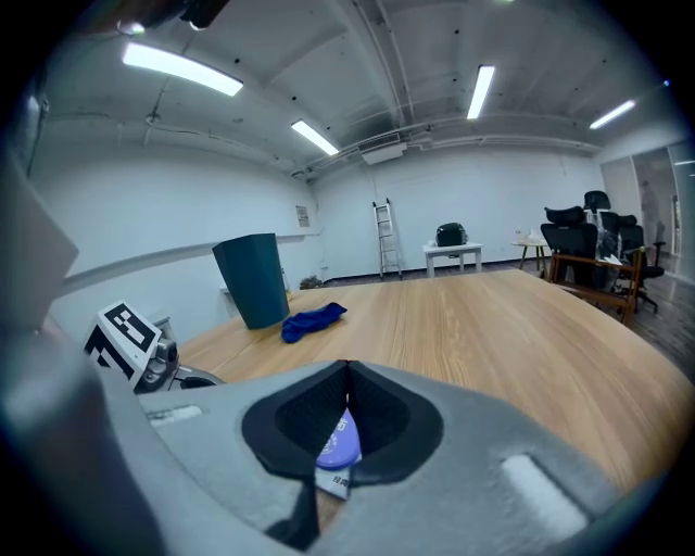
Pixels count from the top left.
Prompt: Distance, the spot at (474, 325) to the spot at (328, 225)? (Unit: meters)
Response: 4.42 meters

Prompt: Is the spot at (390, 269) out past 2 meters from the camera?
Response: yes

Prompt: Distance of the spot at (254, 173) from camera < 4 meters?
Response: yes

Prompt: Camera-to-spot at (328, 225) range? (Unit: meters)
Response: 4.33 meters

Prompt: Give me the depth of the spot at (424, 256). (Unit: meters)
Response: 3.53 meters

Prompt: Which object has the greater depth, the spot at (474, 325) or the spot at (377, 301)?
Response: the spot at (377, 301)

